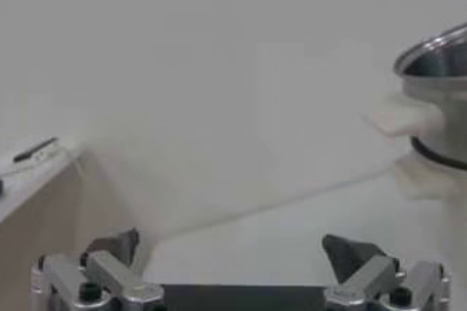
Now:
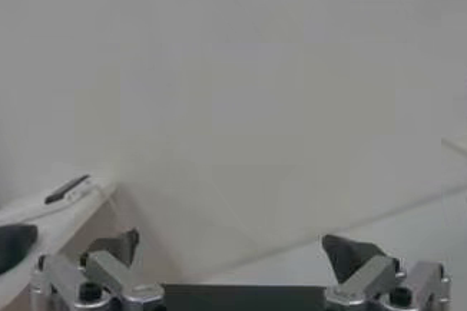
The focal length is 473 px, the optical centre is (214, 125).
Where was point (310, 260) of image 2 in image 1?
[261, 229]
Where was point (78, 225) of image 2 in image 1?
[42, 183]
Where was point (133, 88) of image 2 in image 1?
[102, 57]
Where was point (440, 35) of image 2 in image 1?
[389, 22]
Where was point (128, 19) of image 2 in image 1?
out of view
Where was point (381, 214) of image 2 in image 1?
[328, 186]
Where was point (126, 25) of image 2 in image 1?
out of view
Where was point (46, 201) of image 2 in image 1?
[15, 159]
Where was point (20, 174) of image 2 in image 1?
out of view
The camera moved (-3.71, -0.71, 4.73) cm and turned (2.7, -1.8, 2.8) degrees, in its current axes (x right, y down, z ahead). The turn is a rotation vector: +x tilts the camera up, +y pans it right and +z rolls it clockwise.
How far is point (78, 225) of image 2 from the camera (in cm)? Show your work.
Match in image 1: (42, 183)
Lens distortion: small
Corrected for the turn = (42, 183) rotated by (-2.7, 1.8, -2.8) degrees = (61, 213)
Parallax in x = 61 − 78 = -17 px
Pixels from centre = 61 − 214 = -153 px
Depth = (focal length × move right − pixels from centre × move ahead) / parallax = (473 × (-3.71) − (-153) × 4.73) / (-17) = (-1754.83 − (-723.69)) / (-17) = -1031.14 / (-17) = 60.7 cm
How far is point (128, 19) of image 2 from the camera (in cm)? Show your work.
Match in image 1: out of view, so can't triangulate
Estimated depth ≈ 69.4 cm
